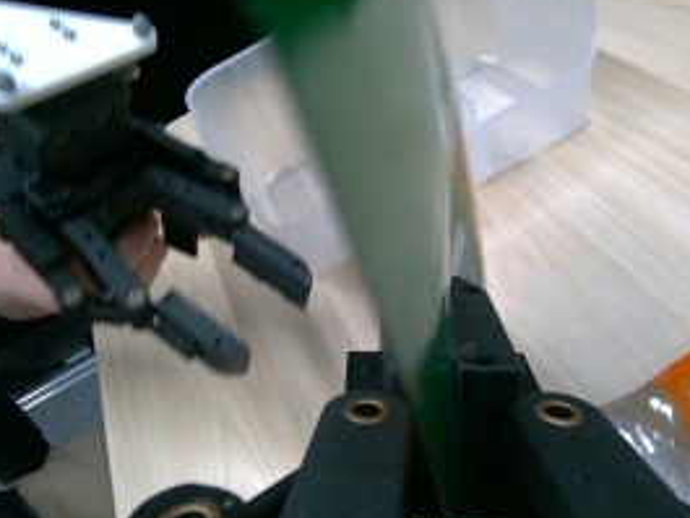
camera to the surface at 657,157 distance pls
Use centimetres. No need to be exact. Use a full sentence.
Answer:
The distance from the camera to the surface at 657,157 is 33 cm.
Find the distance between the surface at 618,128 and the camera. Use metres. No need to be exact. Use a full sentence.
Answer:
The z-distance from the camera to the surface at 618,128 is 0.35 m.
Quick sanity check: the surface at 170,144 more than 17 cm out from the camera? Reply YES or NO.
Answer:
YES.
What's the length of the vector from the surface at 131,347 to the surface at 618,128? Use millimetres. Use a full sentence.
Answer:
The 3D distance between the surface at 131,347 and the surface at 618,128 comes to 344 mm.
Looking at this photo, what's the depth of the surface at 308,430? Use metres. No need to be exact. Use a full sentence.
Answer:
From the viewpoint of this photo, the surface at 308,430 is 0.29 m away.
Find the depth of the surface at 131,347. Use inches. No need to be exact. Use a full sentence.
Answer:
In camera coordinates, the surface at 131,347 has a depth of 15 in.
